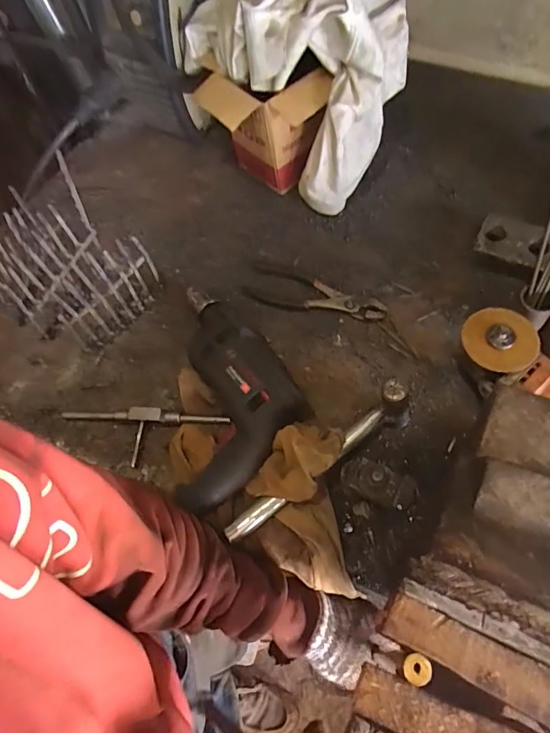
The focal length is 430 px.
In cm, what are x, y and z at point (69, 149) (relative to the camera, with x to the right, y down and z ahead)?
(-29.5, -31.4, 68.6)

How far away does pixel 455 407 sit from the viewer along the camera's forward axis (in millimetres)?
503

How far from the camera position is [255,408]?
459mm

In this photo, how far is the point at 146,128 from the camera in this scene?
71.6cm

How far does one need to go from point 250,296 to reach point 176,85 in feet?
1.039

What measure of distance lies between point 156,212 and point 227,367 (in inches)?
12.93

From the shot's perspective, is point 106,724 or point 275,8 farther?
point 275,8

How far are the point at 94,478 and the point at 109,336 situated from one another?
1.075 feet

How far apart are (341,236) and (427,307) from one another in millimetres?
172

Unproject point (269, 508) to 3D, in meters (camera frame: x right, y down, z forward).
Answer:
(-0.004, 0.150, 0.447)

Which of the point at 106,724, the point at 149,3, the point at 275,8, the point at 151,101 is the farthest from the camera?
the point at 151,101

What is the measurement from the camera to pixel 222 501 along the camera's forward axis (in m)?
0.464

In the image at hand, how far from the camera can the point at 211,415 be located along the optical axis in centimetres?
51.9

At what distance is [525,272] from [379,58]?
0.314 m

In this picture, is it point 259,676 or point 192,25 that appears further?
point 259,676

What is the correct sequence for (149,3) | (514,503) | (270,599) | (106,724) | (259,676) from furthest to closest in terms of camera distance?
1. (259,676)
2. (149,3)
3. (270,599)
4. (106,724)
5. (514,503)

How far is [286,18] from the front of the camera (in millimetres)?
495

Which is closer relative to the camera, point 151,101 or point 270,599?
point 270,599

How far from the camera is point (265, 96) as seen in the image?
1.856 ft

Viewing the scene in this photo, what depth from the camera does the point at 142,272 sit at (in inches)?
23.68

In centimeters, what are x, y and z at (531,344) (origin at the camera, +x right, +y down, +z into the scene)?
(26.7, -2.2, 42.5)

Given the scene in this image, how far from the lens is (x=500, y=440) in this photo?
0.348 metres

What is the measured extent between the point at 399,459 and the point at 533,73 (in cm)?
72.3
